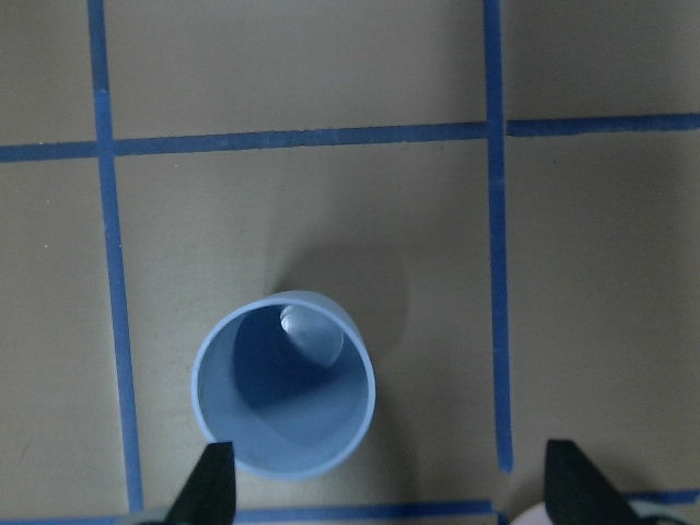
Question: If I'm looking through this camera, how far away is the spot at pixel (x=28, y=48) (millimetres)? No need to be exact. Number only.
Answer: 305

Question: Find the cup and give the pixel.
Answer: (x=286, y=383)

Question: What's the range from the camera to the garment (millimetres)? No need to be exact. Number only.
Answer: garment not found

